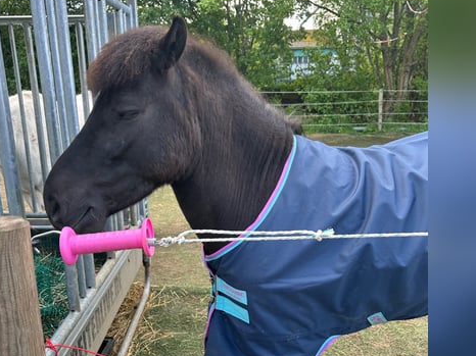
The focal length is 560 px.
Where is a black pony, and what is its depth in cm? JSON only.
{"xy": [244, 189], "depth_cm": 146.7}
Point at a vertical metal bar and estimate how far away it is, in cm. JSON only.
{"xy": [1, 111], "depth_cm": 132.7}
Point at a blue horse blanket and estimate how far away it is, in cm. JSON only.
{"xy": [322, 273], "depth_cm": 133.0}
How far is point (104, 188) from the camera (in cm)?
138.7
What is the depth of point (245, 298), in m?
1.36
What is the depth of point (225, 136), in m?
1.47
